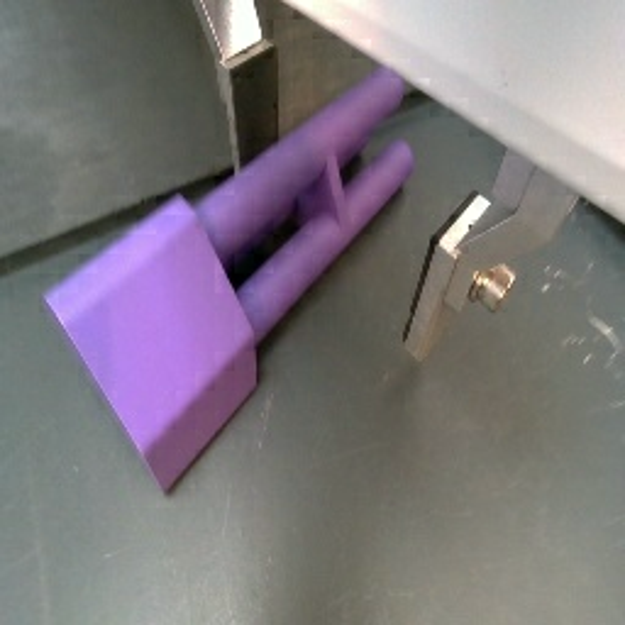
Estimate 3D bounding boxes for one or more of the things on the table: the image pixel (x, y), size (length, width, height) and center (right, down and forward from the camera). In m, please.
purple plastic object: [157, 323], [0.145, 0.031, 0.050], [-0.009, -0.022, 0.139] m

